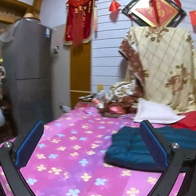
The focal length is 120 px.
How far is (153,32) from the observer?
1.001 meters

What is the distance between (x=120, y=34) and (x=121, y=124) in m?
1.079

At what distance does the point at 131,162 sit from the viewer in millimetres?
378

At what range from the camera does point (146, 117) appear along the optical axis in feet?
2.762

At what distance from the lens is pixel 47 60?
1339mm

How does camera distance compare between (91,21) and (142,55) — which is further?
(91,21)

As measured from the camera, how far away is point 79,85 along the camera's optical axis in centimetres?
154.2

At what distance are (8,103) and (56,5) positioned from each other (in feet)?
6.120

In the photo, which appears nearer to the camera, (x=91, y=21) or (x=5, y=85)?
(x=5, y=85)

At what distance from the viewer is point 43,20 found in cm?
168.2

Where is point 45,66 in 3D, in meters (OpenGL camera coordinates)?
(-0.666, 0.394, -1.330)

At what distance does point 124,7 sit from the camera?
45.08 inches

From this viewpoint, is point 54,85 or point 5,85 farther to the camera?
point 54,85

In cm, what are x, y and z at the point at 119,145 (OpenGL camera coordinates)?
(9.1, -19.8, -45.2)

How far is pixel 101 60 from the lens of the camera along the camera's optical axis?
1.412 meters

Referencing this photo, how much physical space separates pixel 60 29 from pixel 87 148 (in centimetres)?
179.7

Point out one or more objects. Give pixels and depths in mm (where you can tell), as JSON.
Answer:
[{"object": "bed", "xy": [74, 163], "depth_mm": 423}, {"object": "red cushion", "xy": [194, 121]}, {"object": "grey refrigerator", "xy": [29, 71], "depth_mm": 1096}, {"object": "dark teal quilted jacket", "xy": [130, 148], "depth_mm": 434}, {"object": "white pillow", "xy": [154, 115], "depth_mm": 832}, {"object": "floral quilt", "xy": [168, 64], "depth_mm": 1007}]

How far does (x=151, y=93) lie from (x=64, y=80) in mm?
1223
